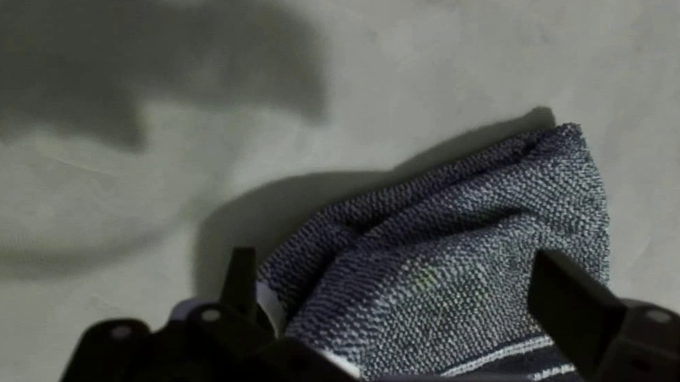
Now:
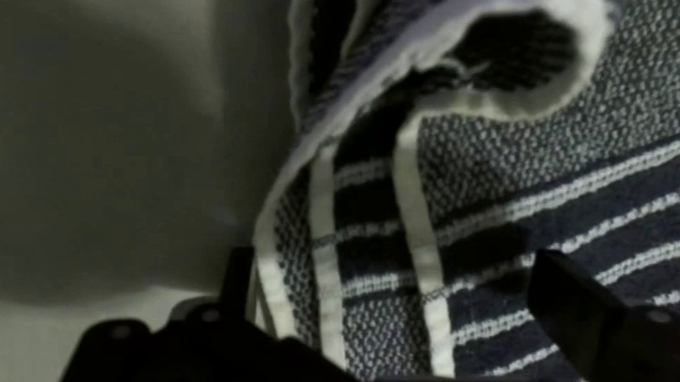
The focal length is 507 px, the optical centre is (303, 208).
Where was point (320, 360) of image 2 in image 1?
on the gripper
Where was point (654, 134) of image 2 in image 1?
[465, 355]
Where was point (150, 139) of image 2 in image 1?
hidden
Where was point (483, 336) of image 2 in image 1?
out of view
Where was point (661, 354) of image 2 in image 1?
on the gripper
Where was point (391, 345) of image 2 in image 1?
out of view
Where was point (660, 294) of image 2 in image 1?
out of view
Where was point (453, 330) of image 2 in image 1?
out of view
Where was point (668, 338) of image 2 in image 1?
on the gripper
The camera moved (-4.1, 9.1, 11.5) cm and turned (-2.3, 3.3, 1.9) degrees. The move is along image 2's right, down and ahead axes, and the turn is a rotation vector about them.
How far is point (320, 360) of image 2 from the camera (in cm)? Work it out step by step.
In image 1: it moves with the camera, so can't triangulate
Estimated depth ≈ 9.3 cm
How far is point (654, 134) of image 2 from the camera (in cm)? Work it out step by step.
In image 1: (465, 355)
Lens distortion: small
Without the rotation = (465, 355) rotated by (2.3, -3.3, -1.9) degrees = (436, 326)
Parallax in x = 436 − 654 = -218 px
Pixels from centre = 436 − 303 = 133 px
Depth = (focal length × move right − pixels from centre × move ahead) / parallax = (507 × (-4.1) − 133 × 11.5) / (-218) = (-2078.7 − 1529.5) / (-218) = -3608.2 / (-218) = 16.6 cm
